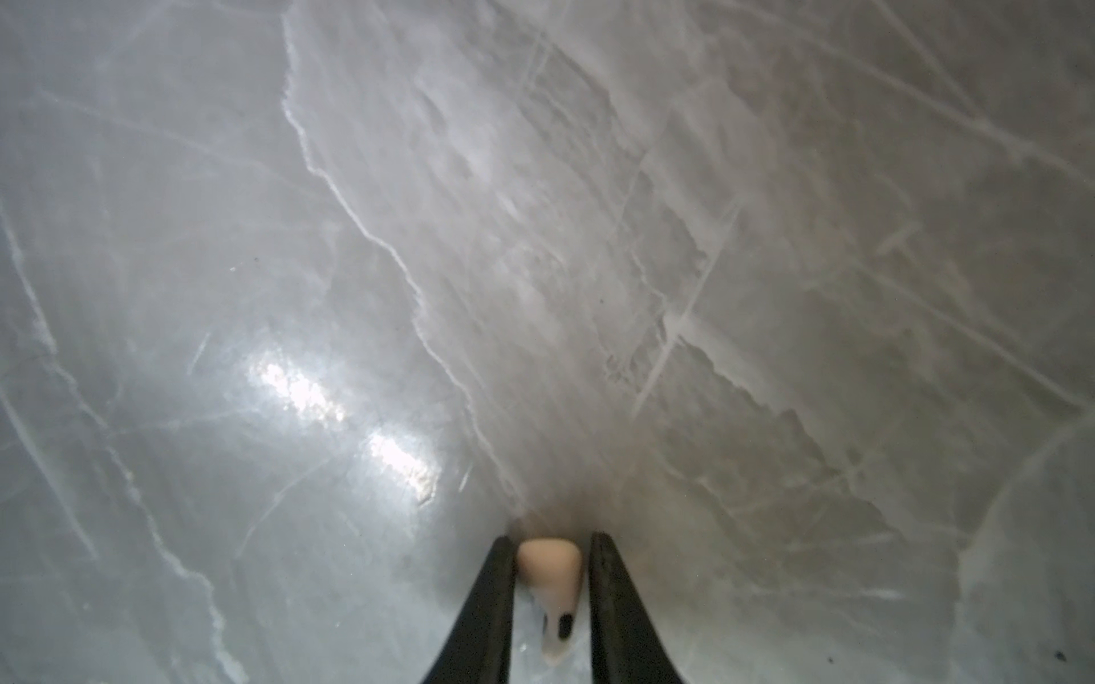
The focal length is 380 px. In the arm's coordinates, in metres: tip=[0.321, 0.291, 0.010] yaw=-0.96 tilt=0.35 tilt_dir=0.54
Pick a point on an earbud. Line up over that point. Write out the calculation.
Earbud: at (549, 559)
Going straight down, the gripper lands at: (547, 560)
Gap right in the image ≈ 0.001 m
Gap up in the image ≈ 0.002 m
Image right, in the arm's axes = (cos(yaw), sin(yaw)) = (cos(-0.96), sin(-0.96)) = (0.574, -0.819)
Image up, in the arm's axes = (-sin(yaw), cos(yaw)) = (0.819, 0.574)
Move = gap right * image right + gap up * image up = 0.001 * (0.574, -0.819) + 0.002 * (0.819, 0.574) = (0.002, 0.000) m
Target = tip + move = (0.321, 0.291) + (0.002, 0.000) = (0.323, 0.291) m
Length of the move = sqrt(0.002^2 + 0.000^2) = 0.002 m
Lined up to begin with (within 0.02 m)? 0.002 < 0.02, so yes
